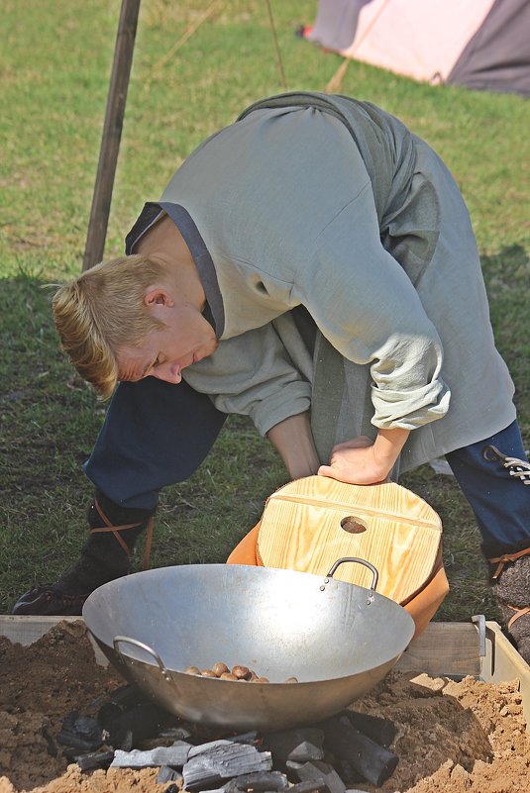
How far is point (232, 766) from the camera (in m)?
3.184
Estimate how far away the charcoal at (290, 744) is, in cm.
323.7
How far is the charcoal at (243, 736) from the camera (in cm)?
321.2
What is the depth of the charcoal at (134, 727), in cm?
331.8
